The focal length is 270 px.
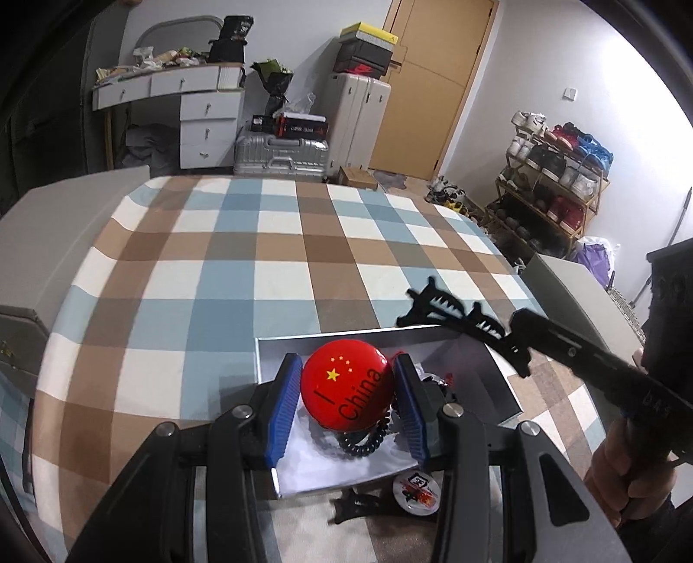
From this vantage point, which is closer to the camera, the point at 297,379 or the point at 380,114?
the point at 297,379

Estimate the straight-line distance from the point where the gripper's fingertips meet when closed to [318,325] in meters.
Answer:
0.134

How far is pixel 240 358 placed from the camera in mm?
214

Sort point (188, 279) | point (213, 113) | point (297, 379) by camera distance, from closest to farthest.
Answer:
point (297, 379)
point (188, 279)
point (213, 113)

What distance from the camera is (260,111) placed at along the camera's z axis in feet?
4.723

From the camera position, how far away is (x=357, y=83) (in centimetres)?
112.7

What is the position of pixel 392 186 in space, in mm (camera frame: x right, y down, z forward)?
(343, -833, 1906)

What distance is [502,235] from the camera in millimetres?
1483

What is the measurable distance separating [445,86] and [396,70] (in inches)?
18.42

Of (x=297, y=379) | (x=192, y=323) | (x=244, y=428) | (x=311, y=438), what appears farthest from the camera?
(x=192, y=323)

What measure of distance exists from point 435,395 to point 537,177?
1.729 meters

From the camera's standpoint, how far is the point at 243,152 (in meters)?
1.103

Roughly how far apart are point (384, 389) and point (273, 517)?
0.425 ft

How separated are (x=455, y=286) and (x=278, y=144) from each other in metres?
1.155

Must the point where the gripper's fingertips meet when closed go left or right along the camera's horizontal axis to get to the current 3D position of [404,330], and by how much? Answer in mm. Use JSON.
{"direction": "right", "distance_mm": 43}

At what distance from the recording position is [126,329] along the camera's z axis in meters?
0.193

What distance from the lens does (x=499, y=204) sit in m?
1.514

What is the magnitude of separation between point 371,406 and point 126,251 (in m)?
0.352

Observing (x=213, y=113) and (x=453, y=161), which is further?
(x=453, y=161)

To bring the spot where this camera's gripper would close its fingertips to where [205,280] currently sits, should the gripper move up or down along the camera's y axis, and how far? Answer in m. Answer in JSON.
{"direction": "up", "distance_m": 0.052}

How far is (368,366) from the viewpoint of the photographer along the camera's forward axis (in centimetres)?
11.4

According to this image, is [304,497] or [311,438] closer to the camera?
[304,497]

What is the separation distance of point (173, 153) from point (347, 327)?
5.745 feet

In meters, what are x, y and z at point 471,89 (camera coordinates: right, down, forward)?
(1.095, -1.817, 1.634)

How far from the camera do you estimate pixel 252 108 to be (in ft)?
4.607

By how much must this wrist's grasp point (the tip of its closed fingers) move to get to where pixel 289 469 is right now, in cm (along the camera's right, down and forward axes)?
(-4.1, 8.9, 2.7)

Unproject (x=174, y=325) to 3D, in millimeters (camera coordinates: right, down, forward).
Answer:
(-165, 28, 216)
